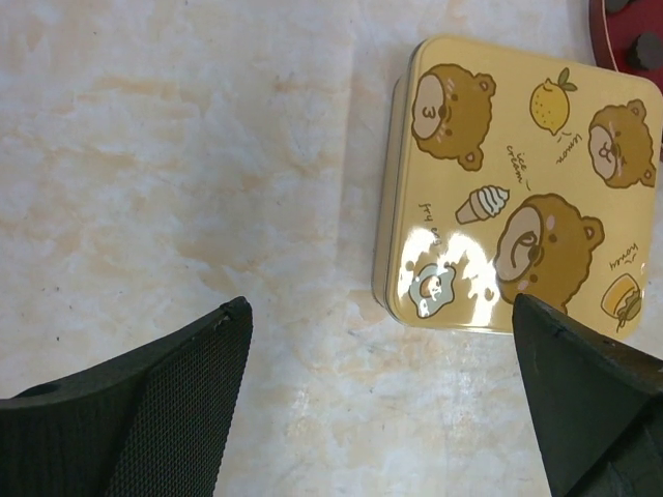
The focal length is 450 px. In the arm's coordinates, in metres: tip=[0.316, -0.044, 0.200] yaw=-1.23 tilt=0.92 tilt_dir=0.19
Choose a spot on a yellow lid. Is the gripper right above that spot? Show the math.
Yellow lid: at (525, 129)
Spot straight below the gripper: (333, 284)
Offset right in the image ≈ 0.116 m
Offset up in the image ≈ 0.101 m
Image right, in the arm's axes = (cos(yaw), sin(yaw)) = (cos(-1.23), sin(-1.23)) = (0.334, -0.942)
Image up, in the arm's axes = (-sin(yaw), cos(yaw)) = (0.942, 0.334)
Move = offset right × image right + offset up × image up = 0.116 × (0.334, -0.942) + 0.101 × (0.942, 0.334) = (0.134, -0.076) m
Goal = tip + move = (0.316, -0.044) + (0.134, -0.076) = (0.450, -0.120) m
Length of the move = √(0.134² + (-0.076)²) = 0.154 m
Lined up (within 0.02 m)? 0.154 ≥ 0.02, so no
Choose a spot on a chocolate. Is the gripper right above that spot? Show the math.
Chocolate: at (647, 54)
Spot straight below the gripper: (333, 284)
Offset right in the image ≈ 0.243 m
Offset up in the image ≈ 0.181 m
Image right, in the arm's axes = (cos(yaw), sin(yaw)) = (cos(-1.23), sin(-1.23)) = (0.334, -0.942)
Image up, in the arm's axes = (-sin(yaw), cos(yaw)) = (0.942, 0.334)
Move = offset right × image right + offset up × image up = 0.243 × (0.334, -0.942) + 0.181 × (0.942, 0.334) = (0.252, -0.168) m
Goal = tip + move = (0.316, -0.044) + (0.252, -0.168) = (0.568, -0.212) m
Length of the move = √(0.252² + (-0.168)²) = 0.303 m
Lined up (within 0.02 m)? 0.303 ≥ 0.02, so no
